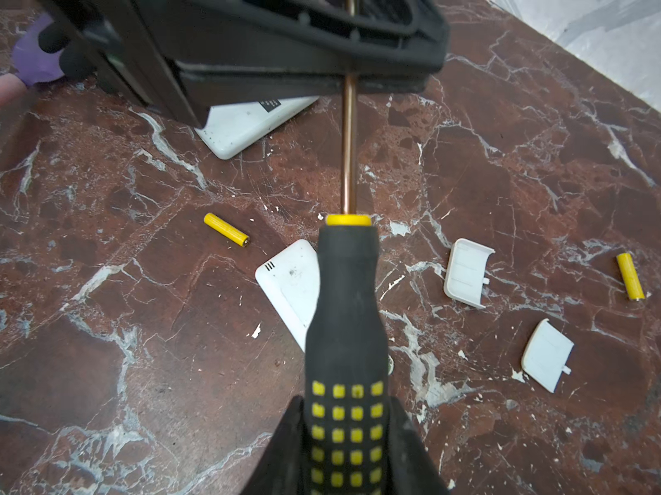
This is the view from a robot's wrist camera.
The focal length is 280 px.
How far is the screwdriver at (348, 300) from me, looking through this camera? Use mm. approx. 76 millimeters
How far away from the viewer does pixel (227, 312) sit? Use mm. approx. 240 millimeters
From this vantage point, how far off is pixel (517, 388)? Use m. approx. 0.229 meters
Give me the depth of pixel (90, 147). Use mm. approx. 288 millimeters
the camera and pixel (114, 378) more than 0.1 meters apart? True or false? true
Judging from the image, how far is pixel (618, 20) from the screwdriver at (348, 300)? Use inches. approx. 21.6 inches
